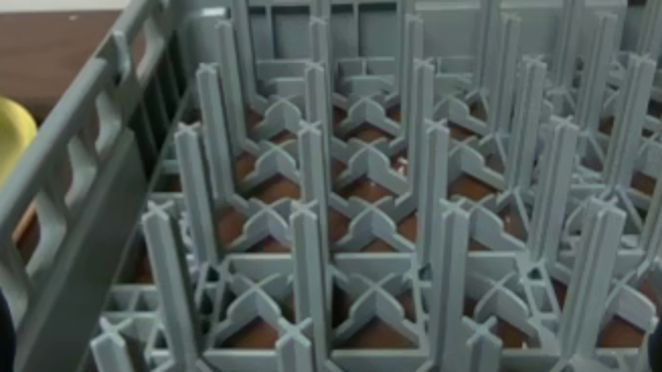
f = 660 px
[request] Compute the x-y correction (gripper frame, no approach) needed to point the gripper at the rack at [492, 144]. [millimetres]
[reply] It's 101 mm right and 117 mm down in the gripper's frame.
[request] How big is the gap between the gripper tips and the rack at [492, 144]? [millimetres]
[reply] 317 mm in a straight line.
